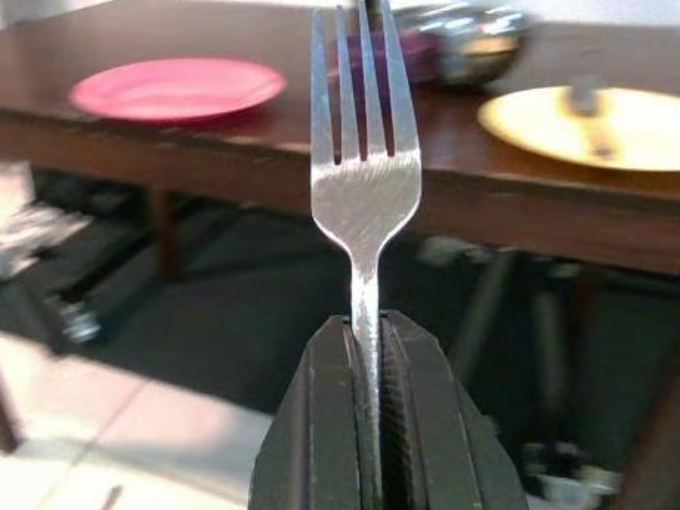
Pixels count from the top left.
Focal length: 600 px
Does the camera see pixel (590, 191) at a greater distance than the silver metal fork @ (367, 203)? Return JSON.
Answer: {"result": true}
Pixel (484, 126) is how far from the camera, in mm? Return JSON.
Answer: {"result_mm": 545}
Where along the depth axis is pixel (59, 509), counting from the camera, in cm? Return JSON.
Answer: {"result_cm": 94.9}
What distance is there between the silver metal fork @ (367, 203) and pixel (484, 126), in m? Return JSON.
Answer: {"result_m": 0.461}
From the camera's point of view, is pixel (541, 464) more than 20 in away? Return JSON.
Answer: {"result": true}
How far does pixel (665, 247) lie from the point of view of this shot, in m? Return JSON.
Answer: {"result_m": 0.465}
